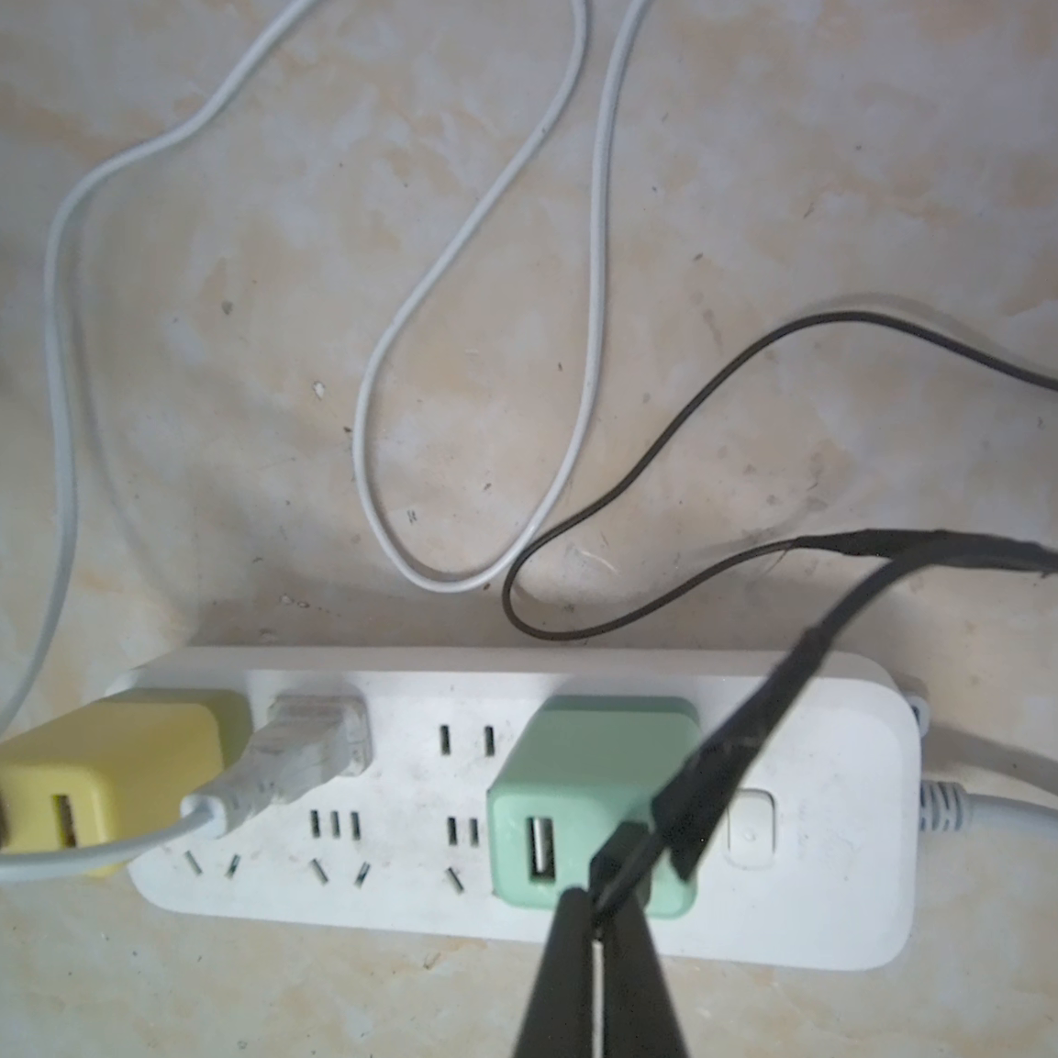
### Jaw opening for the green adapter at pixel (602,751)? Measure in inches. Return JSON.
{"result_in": 1.1}

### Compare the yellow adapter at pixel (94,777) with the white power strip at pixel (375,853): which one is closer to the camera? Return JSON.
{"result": "yellow adapter"}

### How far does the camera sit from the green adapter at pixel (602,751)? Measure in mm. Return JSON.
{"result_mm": 132}

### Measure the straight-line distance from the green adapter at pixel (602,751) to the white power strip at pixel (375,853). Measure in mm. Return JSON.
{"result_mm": 86}

